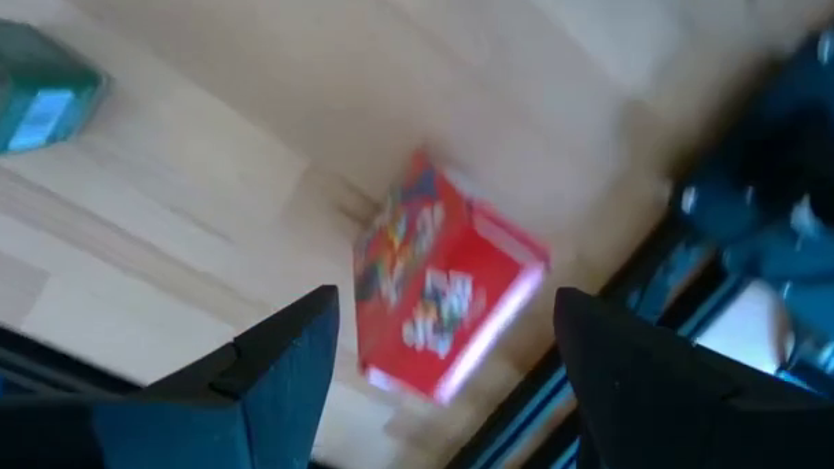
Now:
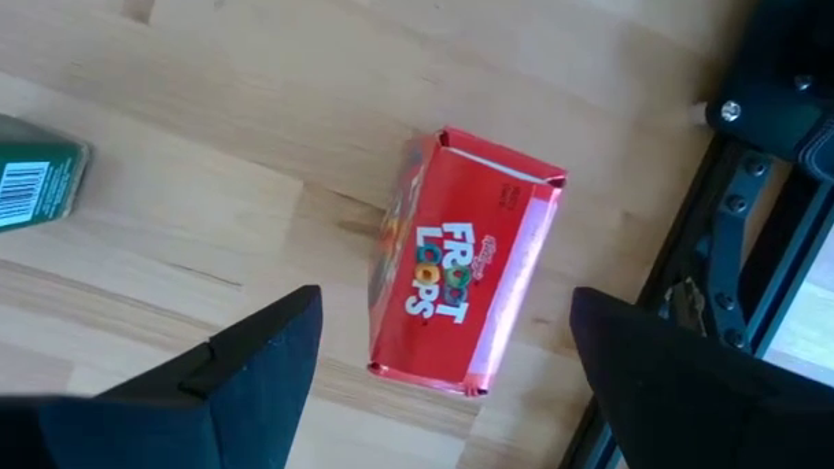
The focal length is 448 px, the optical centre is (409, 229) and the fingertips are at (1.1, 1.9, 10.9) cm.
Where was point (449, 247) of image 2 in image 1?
[450, 293]
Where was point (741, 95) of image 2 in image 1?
[703, 182]
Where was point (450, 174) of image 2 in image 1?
[465, 233]
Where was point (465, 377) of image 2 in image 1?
[432, 389]
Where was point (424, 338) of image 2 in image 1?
[411, 355]
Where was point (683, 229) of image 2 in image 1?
[621, 282]
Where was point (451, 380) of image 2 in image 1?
[422, 389]
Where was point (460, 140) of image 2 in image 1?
[481, 215]
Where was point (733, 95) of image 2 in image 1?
[696, 180]
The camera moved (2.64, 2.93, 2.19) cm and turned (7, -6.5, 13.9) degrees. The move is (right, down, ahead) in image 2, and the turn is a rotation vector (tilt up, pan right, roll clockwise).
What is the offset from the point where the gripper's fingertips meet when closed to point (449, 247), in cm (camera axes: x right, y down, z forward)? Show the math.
Match in image 1: (450, 293)
Lens distortion: small
Corrected for the turn = (450, 293) rotated by (-7, 6.5, -13.9) degrees = (525, 333)
Disparity in y = 333 - 247 = 86 px
Pixels from centre = 333 - 229 = 104 px
Depth = (focal length * move down - pixels from centre * move ahead) / disparity = (448 * 2.93 - 104 * 2.19) / 86 = (1312.64 - 227.76) / 86 = 1084.88 / 86 = 12.6 cm
Right of the camera = (x - centre x) * depth / focal length = (449 - 409) * 12.6 / 448 = 1.1 cm
Down from the camera = (y - centre y) * depth / focal length = (247 - 229) * 12.6 / 448 = 0.5 cm
Offset = (right, down, depth) - fingertips = (1.1, 0.5, 12.6) - (1.1, 1.9, 10.9) = (0.0, -1.4, 1.7) cm
Is that point where the fingertips would close? no
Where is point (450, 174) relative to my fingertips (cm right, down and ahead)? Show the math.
Match in image 1: (465, 233)
Lens distortion: small
Corrected for the turn = (465, 233) rotated by (-7, 6.5, -13.9) degrees = (524, 268)
Disparity in y = 268 - 174 = 94 px
Pixels from centre = 268 - 229 = 39 px
Depth = (focal length * move down - pixels from centre * move ahead) / disparity = (448 * 2.93 - 39 * 2.19) / 94 = (1312.64 - 85.41) / 94 = 1227.23 / 94 = 13.1 cm
Right of the camera = (x - centre x) * depth / focal length = (450 - 409) * 13.1 / 448 = 1.2 cm
Down from the camera = (y - centre y) * depth / focal length = (174 - 229) * 13.1 / 448 = -1.6 cm
Offset = (right, down, depth) - fingertips = (1.2, -1.6, 13.1) - (1.1, 1.9, 10.9) = (0.1, -3.5, 2.2) cm
Is that point where the fingertips would close? no
